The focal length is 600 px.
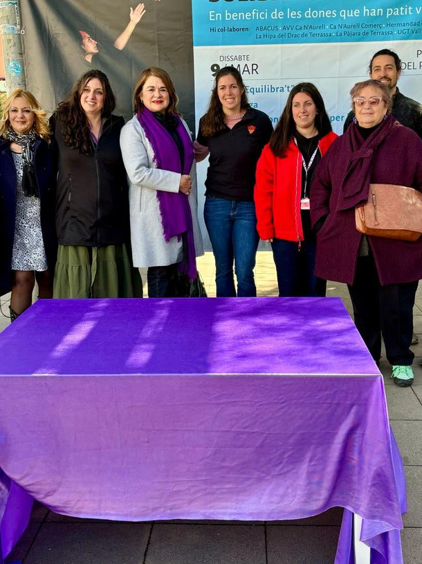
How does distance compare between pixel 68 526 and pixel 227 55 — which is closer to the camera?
pixel 68 526

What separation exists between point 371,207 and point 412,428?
1110 millimetres

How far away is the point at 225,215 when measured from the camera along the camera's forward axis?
12.0ft

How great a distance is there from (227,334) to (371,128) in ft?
5.05

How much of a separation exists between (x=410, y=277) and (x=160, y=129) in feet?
5.13

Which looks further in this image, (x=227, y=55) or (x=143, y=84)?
(x=227, y=55)

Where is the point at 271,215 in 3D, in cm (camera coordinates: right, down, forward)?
(35, -39, 352)

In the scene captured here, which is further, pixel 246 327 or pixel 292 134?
pixel 292 134

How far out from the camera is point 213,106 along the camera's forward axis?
3528 millimetres

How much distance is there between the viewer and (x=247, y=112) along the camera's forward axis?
3550 millimetres

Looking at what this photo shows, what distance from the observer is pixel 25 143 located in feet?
11.5

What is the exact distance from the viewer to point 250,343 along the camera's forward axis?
207cm

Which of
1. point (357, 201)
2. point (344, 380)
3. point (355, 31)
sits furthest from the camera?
point (355, 31)

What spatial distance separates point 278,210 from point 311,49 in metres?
1.47

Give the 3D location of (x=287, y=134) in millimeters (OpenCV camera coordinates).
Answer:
(434, -836, 3378)

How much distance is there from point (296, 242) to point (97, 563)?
2.05 metres

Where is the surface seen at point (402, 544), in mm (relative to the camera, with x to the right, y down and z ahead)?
(690, 943, 2230)

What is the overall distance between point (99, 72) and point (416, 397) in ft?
8.14

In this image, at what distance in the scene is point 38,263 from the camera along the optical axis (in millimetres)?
3665

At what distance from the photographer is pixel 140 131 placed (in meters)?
3.24

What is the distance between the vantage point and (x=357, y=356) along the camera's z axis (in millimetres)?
1907

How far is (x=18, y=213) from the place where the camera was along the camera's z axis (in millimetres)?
3599

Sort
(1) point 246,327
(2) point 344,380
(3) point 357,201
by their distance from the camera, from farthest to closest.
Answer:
(3) point 357,201 > (1) point 246,327 > (2) point 344,380
